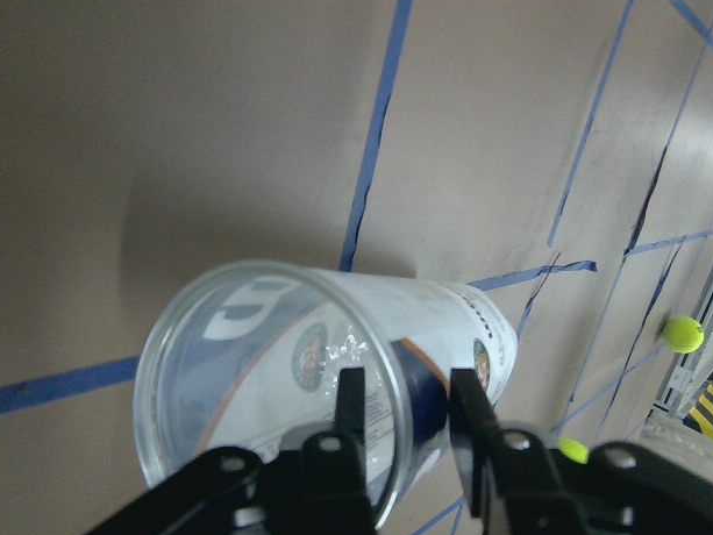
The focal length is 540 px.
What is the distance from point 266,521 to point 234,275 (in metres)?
0.083

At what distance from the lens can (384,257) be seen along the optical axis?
0.293 metres

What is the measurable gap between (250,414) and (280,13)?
14.3 centimetres

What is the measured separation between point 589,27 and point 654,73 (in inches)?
6.39

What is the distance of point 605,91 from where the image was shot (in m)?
0.418

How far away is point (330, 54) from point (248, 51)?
39mm

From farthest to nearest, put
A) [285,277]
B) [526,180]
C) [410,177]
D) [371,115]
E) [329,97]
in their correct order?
[526,180] > [410,177] > [371,115] > [329,97] > [285,277]

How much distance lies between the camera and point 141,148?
0.582 feet

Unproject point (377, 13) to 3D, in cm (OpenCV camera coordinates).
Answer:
(0.9, -10.6, 22.6)

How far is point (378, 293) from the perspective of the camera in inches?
6.85

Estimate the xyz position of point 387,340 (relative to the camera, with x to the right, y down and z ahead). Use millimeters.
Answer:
(9, 20, 149)

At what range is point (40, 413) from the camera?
0.187m

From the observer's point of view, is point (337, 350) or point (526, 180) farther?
point (526, 180)

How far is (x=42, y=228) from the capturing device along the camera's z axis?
0.542 ft

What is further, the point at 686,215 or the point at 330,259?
the point at 686,215

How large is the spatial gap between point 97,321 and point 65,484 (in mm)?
67

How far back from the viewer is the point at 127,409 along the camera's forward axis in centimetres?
21.2

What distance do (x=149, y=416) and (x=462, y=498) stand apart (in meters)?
0.427

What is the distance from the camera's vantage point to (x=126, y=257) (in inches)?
7.39

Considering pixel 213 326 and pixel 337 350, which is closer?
pixel 213 326

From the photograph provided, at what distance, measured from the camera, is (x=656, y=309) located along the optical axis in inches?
34.44

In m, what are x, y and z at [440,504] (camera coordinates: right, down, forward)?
(0.076, 0.214, 0.489)

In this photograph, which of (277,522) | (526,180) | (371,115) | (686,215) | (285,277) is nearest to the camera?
(277,522)
